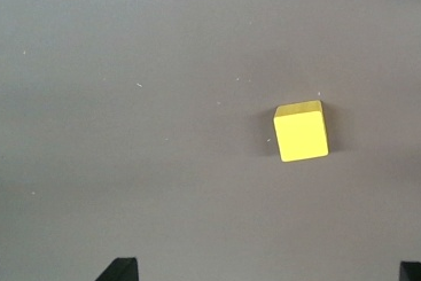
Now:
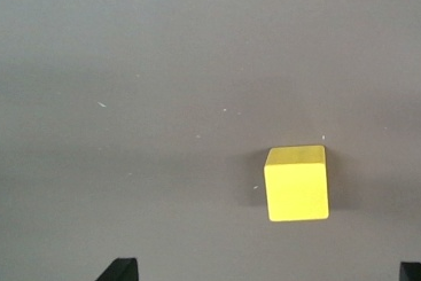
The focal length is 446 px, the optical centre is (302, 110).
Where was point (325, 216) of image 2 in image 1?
[325, 153]
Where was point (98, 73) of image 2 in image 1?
[134, 60]
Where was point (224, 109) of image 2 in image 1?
[237, 78]
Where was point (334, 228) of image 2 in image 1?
[335, 168]
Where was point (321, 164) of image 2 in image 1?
[319, 112]
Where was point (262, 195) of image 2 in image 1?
[274, 145]
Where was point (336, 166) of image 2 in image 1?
[333, 115]
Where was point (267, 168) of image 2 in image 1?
[276, 119]
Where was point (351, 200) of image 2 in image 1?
[347, 143]
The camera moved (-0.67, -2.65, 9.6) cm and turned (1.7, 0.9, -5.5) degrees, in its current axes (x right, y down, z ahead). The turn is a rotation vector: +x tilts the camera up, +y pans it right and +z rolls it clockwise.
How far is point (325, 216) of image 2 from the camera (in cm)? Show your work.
In image 1: (325, 153)
Lens distortion: small
Corrected for the turn = (325, 153) rotated by (-1.7, -0.9, 5.5) degrees = (313, 168)
Parallax in y = 168 - 216 = -48 px
Pixels from centre = 168 - 110 = 58 px
Depth = (focal length * move down - pixels from centre * move ahead) / parallax = (446 * (-2.65) - 58 * 9.6) / (-48) = (-1181.9 - 556.8) / (-48) = -1738.7 / (-48) = 36.2 cm
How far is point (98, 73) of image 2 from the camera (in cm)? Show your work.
In image 1: (134, 60)
Lens distortion: small
Corrected for the turn = (134, 60) rotated by (-1.7, -0.9, 5.5) degrees = (132, 57)
Parallax in x = 132 - 98 = 34 px
Pixels from centre = 132 - 302 = -170 px
Depth = (focal length * move right - pixels from centre * move ahead) / parallax = (446 * (-0.67) - (-170) * 9.6) / 34 = (-298.82 - (-1632)) / 34 = 1333.18 / 34 = 39.2 cm
